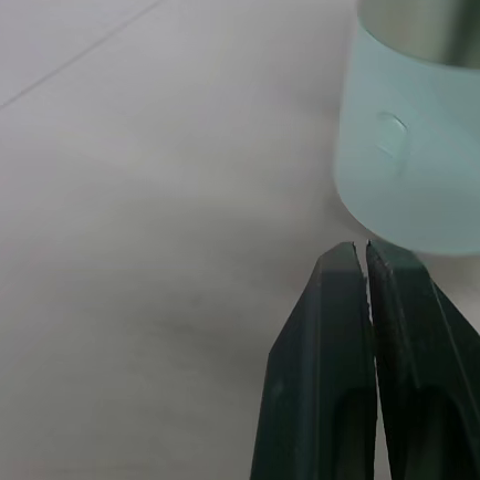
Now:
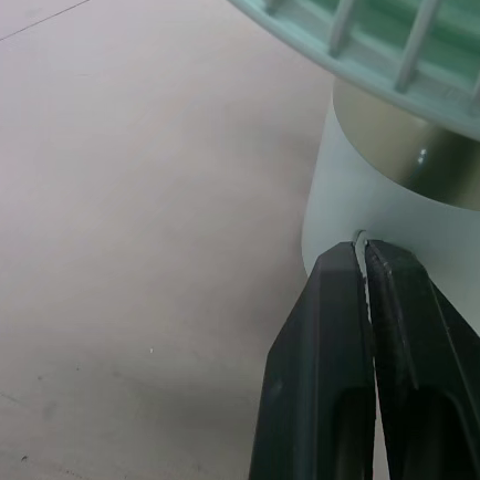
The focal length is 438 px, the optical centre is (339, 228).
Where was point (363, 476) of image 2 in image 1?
on the gripper
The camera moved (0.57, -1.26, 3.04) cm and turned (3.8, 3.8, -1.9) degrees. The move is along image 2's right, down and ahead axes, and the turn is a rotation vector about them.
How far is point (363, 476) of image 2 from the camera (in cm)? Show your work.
Match in image 1: it moves with the camera, so can't triangulate
Depth ≈ 6.2 cm
